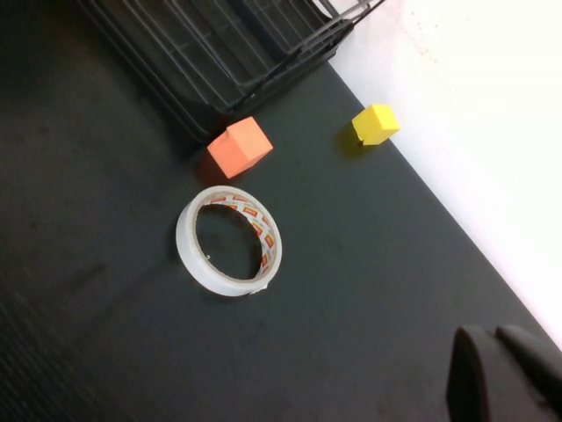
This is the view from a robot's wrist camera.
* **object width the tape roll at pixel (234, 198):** 3.8 inches.
